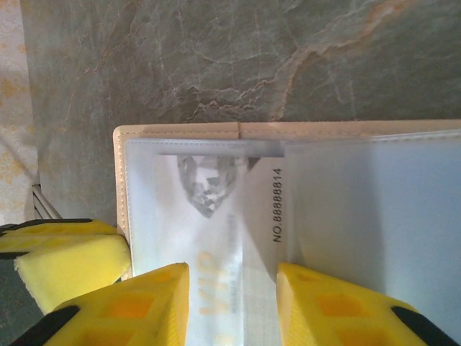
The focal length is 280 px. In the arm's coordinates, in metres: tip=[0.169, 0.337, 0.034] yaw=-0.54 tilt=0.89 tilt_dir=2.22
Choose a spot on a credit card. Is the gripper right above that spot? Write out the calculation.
Credit card: pixel (217, 209)
Where the gripper would land: (248, 270)
Gap right in the image ≈ -0.012 m
Gap up in the image ≈ 0.020 m
Image right, in the arm's axes = (cos(yaw), sin(yaw)) = (cos(-0.54), sin(-0.54)) = (0.858, -0.514)
Image up, in the arm's axes = (-sin(yaw), cos(yaw)) = (0.514, 0.858)
Move = gap right × image right + gap up × image up = -0.012 × (0.858, -0.514) + 0.020 × (0.514, 0.858) = (0.000, 0.023) m
Goal = tip + move = (0.169, 0.337) + (0.000, 0.023) = (0.169, 0.360) m
Length of the move = √(0.000² + 0.023²) = 0.023 m
Lined up (within 0.02 m)? 0.023 ≥ 0.02, so no
